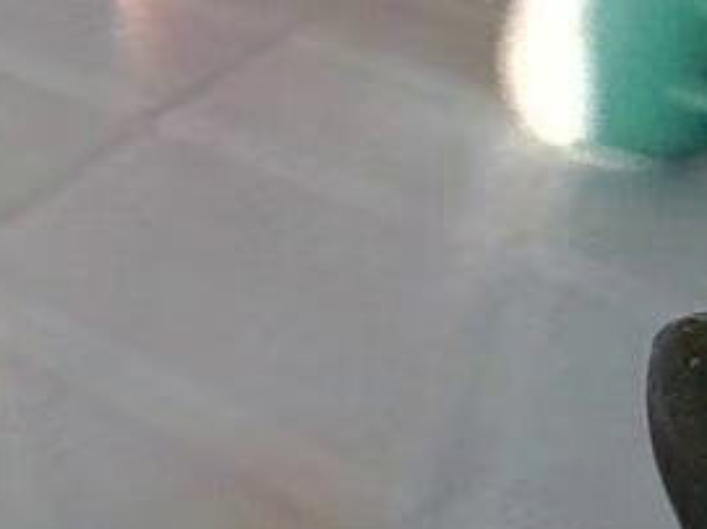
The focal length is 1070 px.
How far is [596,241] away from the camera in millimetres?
276

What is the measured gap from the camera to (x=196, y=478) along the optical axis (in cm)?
16.8

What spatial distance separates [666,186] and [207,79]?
0.14m

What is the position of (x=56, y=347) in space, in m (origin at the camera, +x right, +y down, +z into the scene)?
(-0.055, 0.016, 0.192)

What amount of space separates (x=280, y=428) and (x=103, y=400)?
3.1 centimetres

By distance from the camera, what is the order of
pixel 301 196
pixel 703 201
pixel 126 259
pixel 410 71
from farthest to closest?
1. pixel 410 71
2. pixel 703 201
3. pixel 301 196
4. pixel 126 259

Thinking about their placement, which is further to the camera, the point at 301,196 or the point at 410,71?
the point at 410,71

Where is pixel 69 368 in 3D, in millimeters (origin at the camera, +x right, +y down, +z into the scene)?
(-51, 19, 187)

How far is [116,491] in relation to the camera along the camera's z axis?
16.2 cm

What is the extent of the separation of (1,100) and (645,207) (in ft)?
0.60

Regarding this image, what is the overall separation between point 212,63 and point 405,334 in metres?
0.16

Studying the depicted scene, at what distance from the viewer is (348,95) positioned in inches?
13.30

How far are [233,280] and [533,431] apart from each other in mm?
70

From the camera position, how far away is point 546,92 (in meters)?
0.32

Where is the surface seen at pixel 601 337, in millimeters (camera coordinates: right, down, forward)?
(52, 16, 233)

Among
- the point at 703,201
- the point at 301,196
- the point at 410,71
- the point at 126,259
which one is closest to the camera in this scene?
the point at 126,259

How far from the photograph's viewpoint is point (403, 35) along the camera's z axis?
406mm

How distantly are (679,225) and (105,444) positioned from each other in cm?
18.4

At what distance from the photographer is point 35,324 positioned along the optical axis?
0.20 metres

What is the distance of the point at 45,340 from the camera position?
7.58 inches

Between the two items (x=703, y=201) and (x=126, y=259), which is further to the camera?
(x=703, y=201)

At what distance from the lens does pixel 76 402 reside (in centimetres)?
17.9
